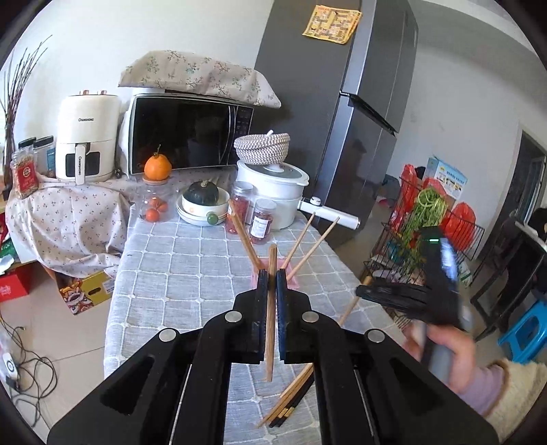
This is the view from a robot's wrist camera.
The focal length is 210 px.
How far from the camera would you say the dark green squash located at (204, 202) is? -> 58.6cm
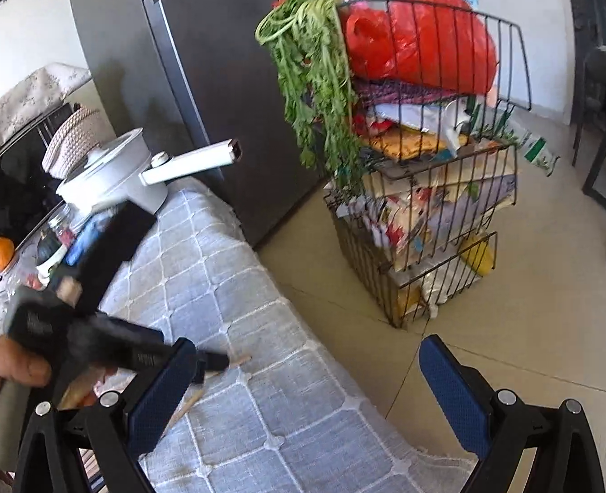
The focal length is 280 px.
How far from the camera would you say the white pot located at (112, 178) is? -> 41.9cm
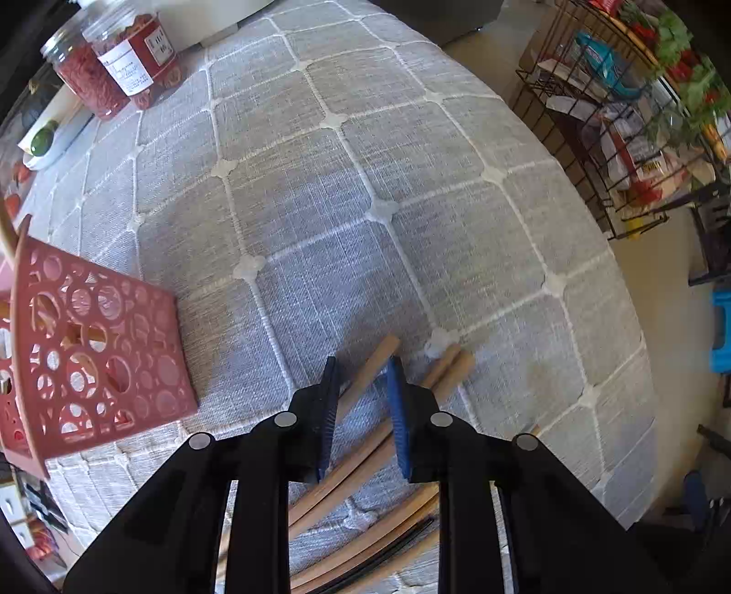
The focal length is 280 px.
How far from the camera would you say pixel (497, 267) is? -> 13.0cm
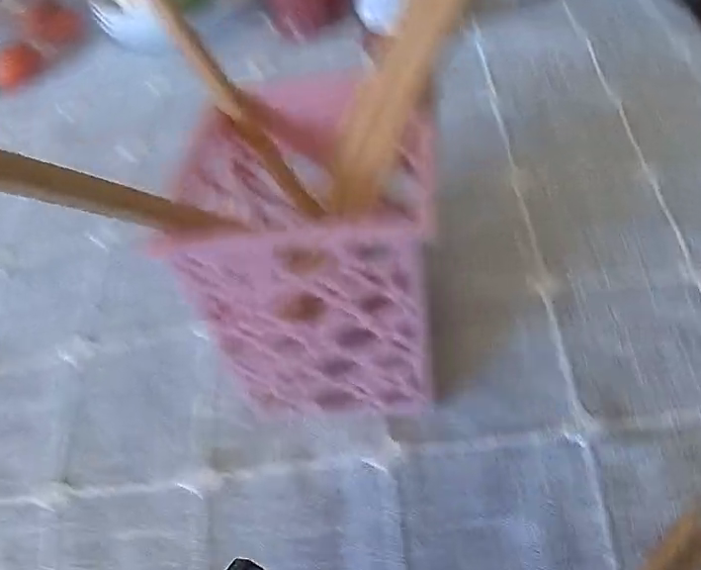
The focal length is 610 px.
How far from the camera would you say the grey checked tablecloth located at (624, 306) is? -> 23.9cm
